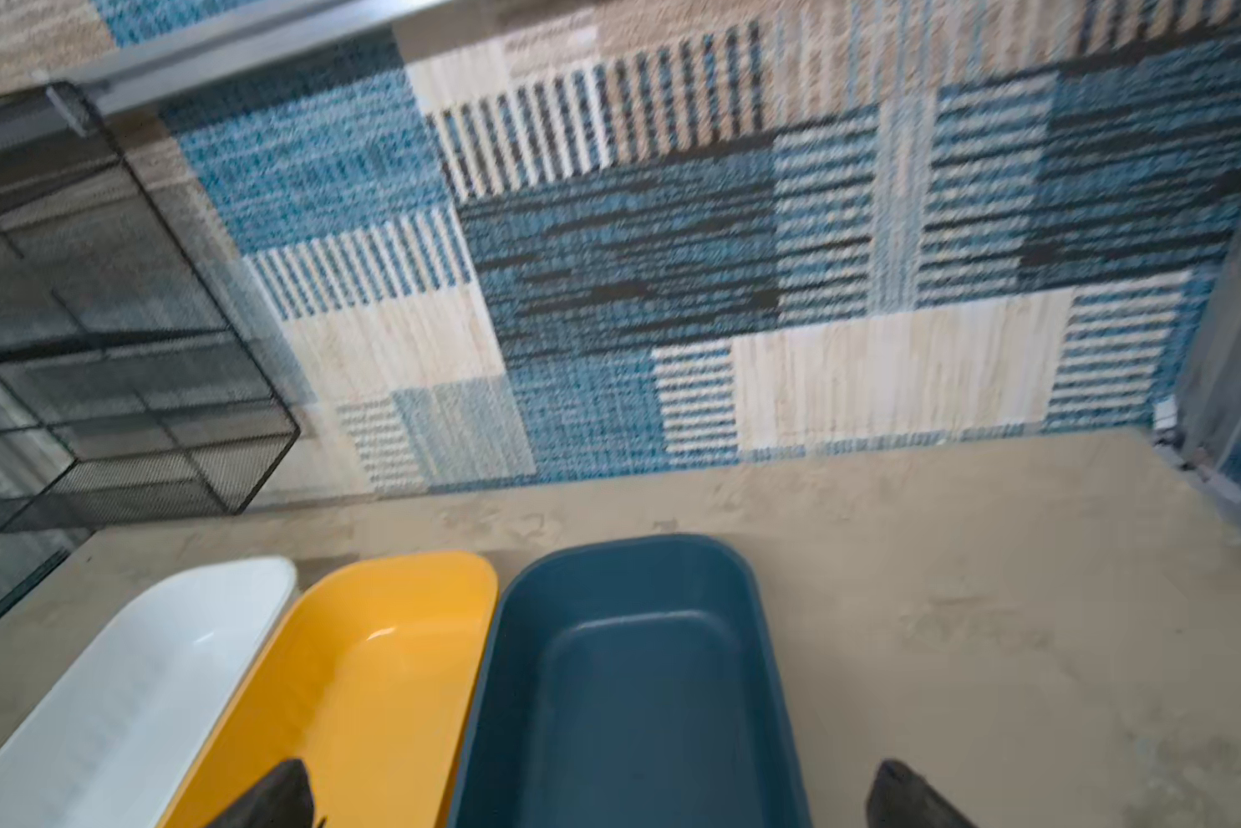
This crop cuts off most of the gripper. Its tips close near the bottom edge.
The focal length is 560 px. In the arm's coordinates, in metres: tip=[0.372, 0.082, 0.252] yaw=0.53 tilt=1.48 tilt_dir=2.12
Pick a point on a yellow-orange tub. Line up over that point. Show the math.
Yellow-orange tub: at (353, 698)
Where the gripper would land: below the image
Gap right in the image ≈ -0.234 m
Gap up in the image ≈ 0.220 m
Image right, in the arm's axes = (cos(yaw), sin(yaw)) = (cos(0.53), sin(0.53)) = (0.863, 0.506)
Image up, in the arm's axes = (-sin(yaw), cos(yaw)) = (-0.506, 0.863)
Move = gap right × image right + gap up × image up = -0.234 × (0.863, 0.506) + 0.220 × (-0.506, 0.863) = (-0.313, 0.071) m
Goal = tip + move = (0.372, 0.082) + (-0.313, 0.071) = (0.059, 0.153) m
Length of the move = √((-0.313)² + 0.071²) = 0.321 m
Lined up already (within 0.02 m)? 0.321 ≥ 0.02, so no
